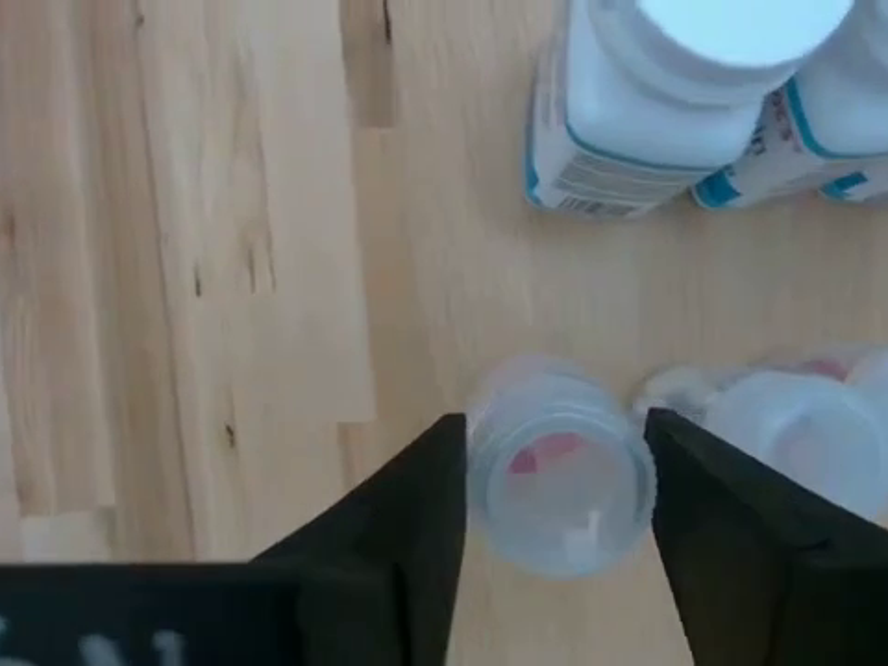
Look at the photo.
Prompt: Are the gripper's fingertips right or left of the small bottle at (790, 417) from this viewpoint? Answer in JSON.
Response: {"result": "left"}

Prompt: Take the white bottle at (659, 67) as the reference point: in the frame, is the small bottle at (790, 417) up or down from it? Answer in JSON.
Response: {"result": "down"}

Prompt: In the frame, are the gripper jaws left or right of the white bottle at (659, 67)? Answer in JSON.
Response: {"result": "left"}

